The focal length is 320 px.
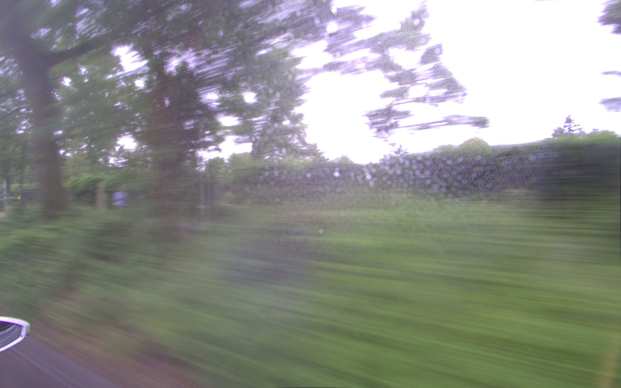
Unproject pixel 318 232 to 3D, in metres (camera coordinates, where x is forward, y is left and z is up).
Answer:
(2.79, -0.07, -0.27)

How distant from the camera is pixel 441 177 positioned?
933 centimetres

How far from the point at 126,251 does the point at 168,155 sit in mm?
1333

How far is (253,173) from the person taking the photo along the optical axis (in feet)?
43.3

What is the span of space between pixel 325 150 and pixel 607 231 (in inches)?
2666

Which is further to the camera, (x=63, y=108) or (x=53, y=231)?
(x=63, y=108)

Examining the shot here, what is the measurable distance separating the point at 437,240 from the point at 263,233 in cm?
158

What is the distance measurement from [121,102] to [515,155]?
30.4 ft

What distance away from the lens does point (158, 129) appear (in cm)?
492

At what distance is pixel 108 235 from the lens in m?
5.32

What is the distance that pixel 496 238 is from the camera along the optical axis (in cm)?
240

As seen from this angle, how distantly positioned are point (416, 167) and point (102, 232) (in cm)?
825

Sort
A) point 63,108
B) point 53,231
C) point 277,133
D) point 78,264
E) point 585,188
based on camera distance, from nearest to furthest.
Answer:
point 78,264 → point 53,231 → point 63,108 → point 585,188 → point 277,133

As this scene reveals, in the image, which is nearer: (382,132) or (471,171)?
(471,171)

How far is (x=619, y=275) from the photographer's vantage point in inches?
181

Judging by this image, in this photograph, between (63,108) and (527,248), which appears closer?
(527,248)

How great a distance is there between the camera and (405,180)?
9.99 m

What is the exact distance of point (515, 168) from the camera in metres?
8.41

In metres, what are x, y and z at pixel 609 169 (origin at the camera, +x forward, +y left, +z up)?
(7.45, -7.01, 0.69)

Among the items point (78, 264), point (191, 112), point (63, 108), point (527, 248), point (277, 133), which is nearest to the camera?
point (527, 248)

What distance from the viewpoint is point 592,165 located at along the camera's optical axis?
297 inches

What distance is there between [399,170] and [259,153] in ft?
30.3

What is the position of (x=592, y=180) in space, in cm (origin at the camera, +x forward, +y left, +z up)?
(756, -669, 43)
